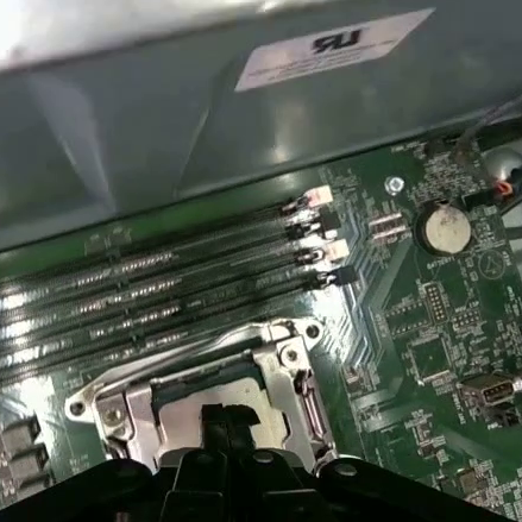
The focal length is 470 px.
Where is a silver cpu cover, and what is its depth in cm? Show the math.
Pixel: (144, 403)
Edge pixels: (69, 418), (318, 392)
Size in pixels = sqrt((318 - 69)^2 + (418 - 392)^2) = 250 px
True size: about 9.3 cm
Depth = focal length * true size / size in pixels = 470 * 9.3 / 250 = 17.5 cm
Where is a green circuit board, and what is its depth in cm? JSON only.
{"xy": [427, 320], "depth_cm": 19.3}
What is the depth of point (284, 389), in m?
0.176
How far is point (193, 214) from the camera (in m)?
0.183
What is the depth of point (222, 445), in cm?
12.8
